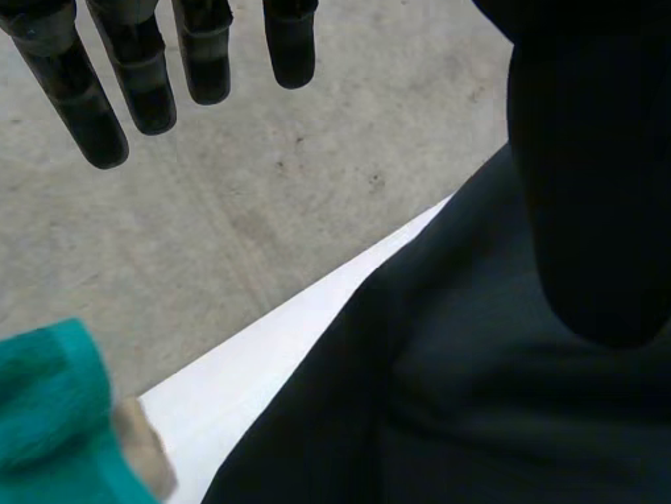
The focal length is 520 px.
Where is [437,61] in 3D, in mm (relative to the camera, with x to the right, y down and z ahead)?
(139, -262, 730)

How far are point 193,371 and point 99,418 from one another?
27.9cm

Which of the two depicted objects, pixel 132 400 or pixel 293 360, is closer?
pixel 132 400

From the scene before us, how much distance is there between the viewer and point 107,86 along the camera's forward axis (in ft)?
1.776

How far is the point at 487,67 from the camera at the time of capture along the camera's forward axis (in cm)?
77.1

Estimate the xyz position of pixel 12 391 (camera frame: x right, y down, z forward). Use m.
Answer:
(-0.175, 0.076, 0.267)

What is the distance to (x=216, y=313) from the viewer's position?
612mm

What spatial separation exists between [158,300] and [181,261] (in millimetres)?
51

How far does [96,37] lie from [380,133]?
0.356 m

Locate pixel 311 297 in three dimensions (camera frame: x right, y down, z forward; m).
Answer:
(-0.029, 0.055, 0.618)

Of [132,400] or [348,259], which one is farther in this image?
[348,259]

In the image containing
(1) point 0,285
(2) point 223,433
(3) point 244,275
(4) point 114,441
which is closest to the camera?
(4) point 114,441

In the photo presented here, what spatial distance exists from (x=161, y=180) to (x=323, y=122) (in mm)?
216

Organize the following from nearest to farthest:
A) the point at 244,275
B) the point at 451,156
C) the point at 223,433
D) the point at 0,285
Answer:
the point at 223,433, the point at 0,285, the point at 244,275, the point at 451,156

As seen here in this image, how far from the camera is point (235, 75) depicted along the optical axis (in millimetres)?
604

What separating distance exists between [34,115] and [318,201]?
330 mm

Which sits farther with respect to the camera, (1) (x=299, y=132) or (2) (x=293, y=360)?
(1) (x=299, y=132)

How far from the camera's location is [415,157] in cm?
72.6

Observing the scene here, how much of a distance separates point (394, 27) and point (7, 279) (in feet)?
1.830

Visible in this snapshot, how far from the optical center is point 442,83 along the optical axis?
2.417 feet

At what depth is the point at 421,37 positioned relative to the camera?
71.6cm

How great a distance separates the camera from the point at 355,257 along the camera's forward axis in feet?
2.242

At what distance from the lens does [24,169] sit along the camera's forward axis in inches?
20.07
